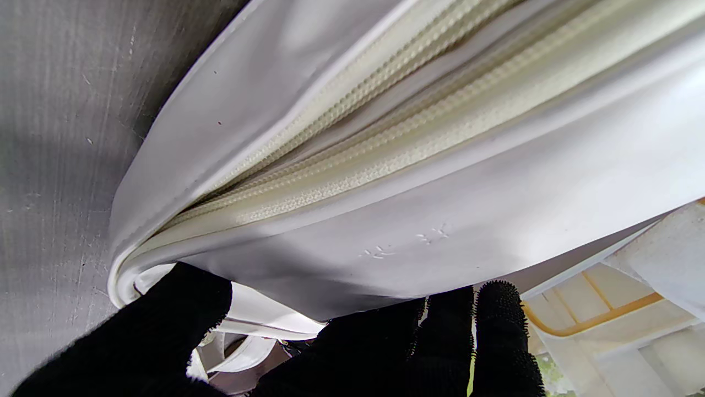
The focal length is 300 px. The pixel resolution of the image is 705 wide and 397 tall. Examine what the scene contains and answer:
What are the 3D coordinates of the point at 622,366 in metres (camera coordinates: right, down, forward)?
(0.415, 0.231, 0.441)

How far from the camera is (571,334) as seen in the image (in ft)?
1.603

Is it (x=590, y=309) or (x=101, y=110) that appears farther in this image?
(x=590, y=309)

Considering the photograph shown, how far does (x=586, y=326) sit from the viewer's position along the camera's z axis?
18.79 inches

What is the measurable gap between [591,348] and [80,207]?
65.0cm

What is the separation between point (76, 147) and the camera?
12.1cm

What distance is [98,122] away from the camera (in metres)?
0.115

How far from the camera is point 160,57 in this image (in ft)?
0.335

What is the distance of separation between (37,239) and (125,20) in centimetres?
13.4

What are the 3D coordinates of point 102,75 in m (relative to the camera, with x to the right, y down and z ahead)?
(-0.083, -0.046, 0.102)

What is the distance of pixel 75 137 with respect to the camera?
0.384ft

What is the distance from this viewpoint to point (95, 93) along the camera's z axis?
10.6 cm

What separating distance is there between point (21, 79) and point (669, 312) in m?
0.672

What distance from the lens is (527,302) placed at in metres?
0.542

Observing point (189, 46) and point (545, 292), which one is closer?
point (189, 46)

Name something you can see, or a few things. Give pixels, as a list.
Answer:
- zipper (353, 165)

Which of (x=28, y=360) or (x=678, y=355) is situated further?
(x=678, y=355)

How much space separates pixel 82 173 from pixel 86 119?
0.031 metres
